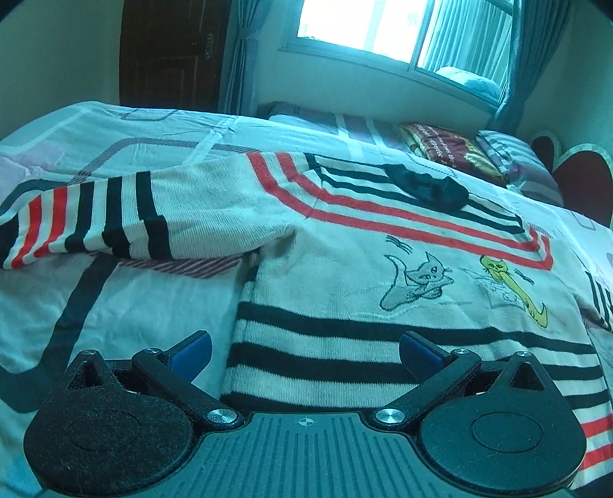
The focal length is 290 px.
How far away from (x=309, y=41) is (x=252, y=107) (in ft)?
1.920

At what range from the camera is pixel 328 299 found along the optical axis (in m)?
0.222

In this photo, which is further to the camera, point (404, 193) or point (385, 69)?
point (385, 69)

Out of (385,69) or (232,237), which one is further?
(385,69)

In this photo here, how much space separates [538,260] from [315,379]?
0.393 m

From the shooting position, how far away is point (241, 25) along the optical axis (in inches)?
47.45

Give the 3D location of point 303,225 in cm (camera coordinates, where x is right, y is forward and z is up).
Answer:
(-0.3, 26.8, 4.0)

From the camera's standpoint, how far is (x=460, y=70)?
1.858 m

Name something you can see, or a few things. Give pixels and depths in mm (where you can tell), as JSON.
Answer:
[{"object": "small white sweater", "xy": [345, 276], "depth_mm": 243}, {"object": "dark door", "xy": [168, 53], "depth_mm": 1380}, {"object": "window", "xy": [402, 27]}]

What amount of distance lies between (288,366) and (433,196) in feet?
1.090

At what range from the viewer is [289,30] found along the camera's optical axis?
135.7cm

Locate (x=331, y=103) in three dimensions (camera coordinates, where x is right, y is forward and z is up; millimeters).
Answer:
(160, 1664, 1074)

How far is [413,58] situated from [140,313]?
6.945 feet

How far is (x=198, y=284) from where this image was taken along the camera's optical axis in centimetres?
21.4

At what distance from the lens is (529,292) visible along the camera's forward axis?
27.5 cm

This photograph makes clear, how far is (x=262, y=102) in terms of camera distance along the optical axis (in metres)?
1.654

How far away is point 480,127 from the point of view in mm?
1675

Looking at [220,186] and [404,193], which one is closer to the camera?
[220,186]
